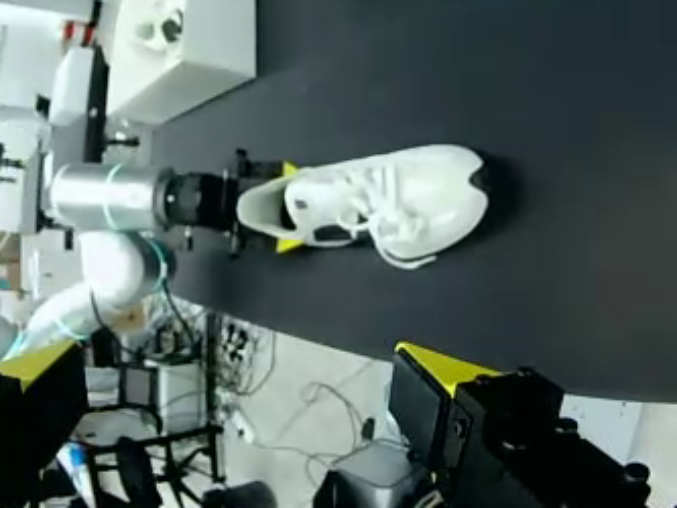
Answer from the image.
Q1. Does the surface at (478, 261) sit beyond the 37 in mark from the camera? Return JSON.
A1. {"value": false}

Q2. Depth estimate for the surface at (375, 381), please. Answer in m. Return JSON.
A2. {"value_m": 1.471}

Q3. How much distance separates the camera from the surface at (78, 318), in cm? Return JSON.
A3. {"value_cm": 58.4}

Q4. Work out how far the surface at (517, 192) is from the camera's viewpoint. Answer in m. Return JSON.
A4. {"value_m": 0.390}

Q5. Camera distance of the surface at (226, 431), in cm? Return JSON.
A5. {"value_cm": 210.3}

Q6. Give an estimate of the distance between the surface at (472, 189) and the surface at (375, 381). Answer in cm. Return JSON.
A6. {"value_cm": 121.0}

